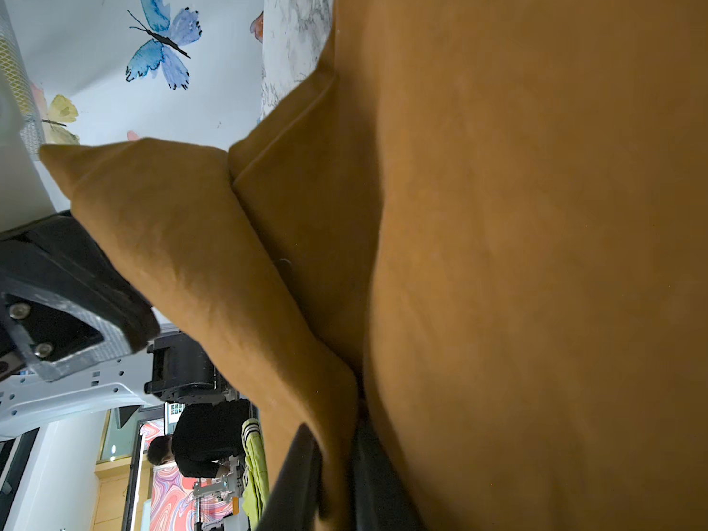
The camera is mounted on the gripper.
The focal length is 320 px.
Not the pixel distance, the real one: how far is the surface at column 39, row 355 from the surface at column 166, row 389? It comes to 276 mm.
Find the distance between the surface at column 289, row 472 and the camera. It's about 71 mm away.
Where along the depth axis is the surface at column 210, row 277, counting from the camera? I'd say 89 mm.
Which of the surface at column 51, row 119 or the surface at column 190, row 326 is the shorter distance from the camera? Closer: the surface at column 190, row 326
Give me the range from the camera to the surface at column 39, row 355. I'd say 129 mm.
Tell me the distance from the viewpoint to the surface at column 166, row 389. 369 mm from the camera.
